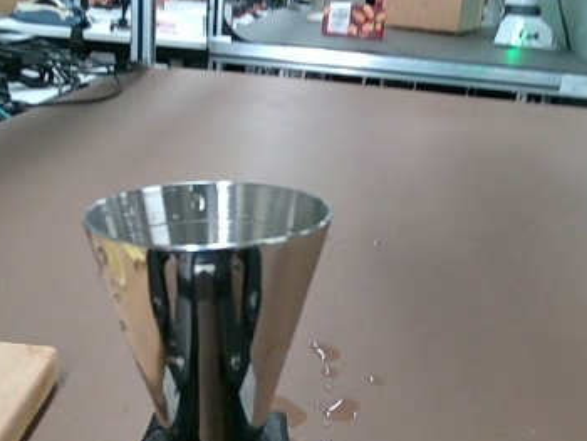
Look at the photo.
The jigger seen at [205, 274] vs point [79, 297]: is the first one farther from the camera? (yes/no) No.
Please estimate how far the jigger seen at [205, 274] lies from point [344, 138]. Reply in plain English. As the crow flies, the jigger seen at [205, 274] to point [344, 138] is 77.6 cm.
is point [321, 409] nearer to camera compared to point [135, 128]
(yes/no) Yes.
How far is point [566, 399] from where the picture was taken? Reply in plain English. From the lens, point [566, 399] is about 35.2 cm away.
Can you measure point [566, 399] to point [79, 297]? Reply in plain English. Measured point to point, point [566, 399] and point [79, 297] are 28.7 cm apart.
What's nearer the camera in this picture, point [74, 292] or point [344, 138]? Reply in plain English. Comparing how far point [74, 292] and point [344, 138] are from the camera, the nearer is point [74, 292].
